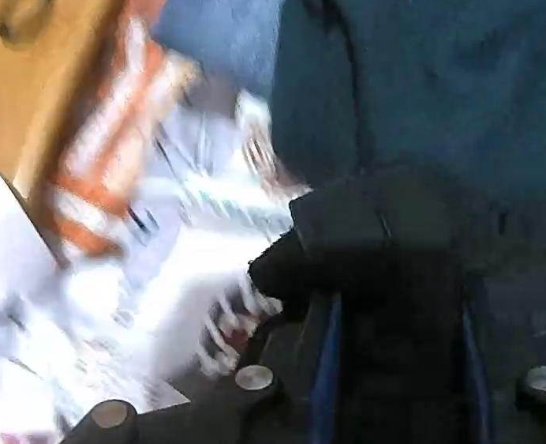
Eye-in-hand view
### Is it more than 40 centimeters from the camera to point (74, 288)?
no

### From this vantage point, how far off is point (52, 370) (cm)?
23 centimeters

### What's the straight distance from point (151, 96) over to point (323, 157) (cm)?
15 centimeters

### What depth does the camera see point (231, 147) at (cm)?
18 centimeters

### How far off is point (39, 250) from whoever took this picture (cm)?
22 centimeters

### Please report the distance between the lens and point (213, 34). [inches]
7 inches

